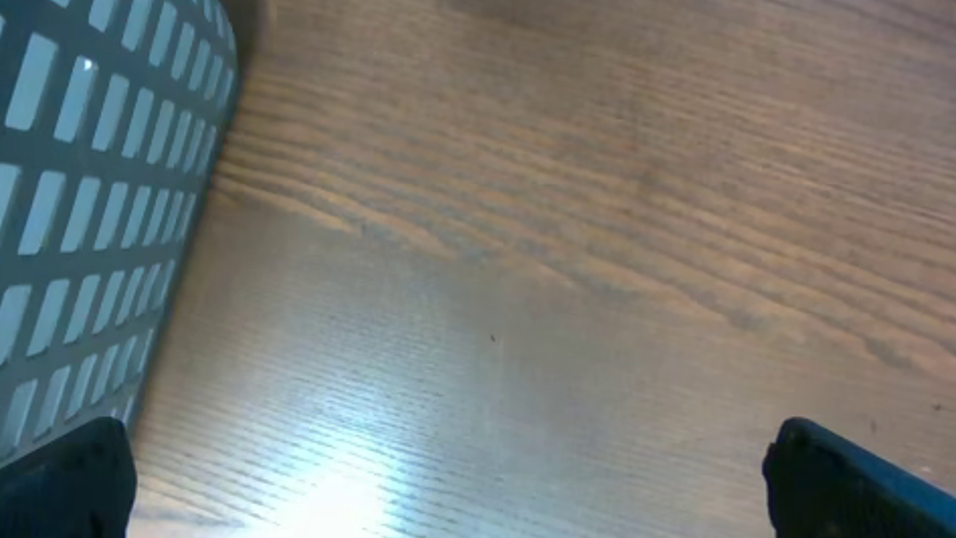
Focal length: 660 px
the grey lattice basket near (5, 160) approach depth from the jaw tips ... 10 centimeters
the grey lattice basket sideways distance from gripper ... 12 centimeters to the left
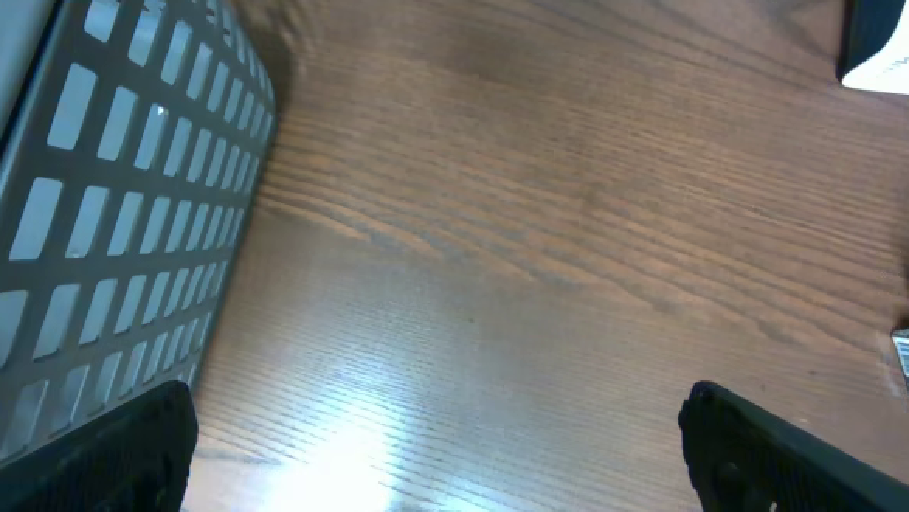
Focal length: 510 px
the grey lattice basket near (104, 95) approach depth from the jaw tips ... 10 centimeters
the grey lattice basket sideways distance from gripper ... 11 centimeters to the left
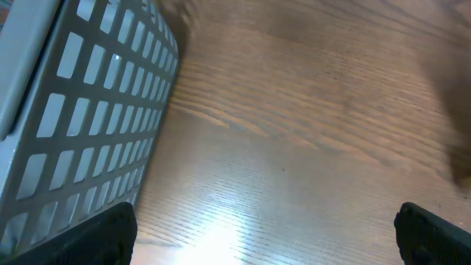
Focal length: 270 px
the grey lattice basket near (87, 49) approach depth from the jaw tips ... 10 centimeters
the grey lattice basket sideways distance from gripper ... 11 centimeters to the left
